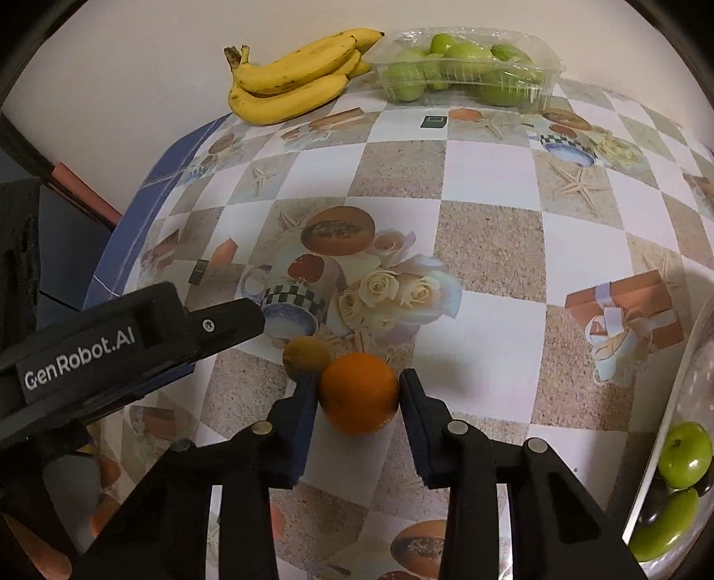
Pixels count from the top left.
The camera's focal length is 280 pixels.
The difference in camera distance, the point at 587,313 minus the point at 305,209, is -8.6 cm.
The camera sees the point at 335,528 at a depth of 11.1 cm.
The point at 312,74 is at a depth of 22.0 cm.
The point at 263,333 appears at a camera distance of 16.7 cm.
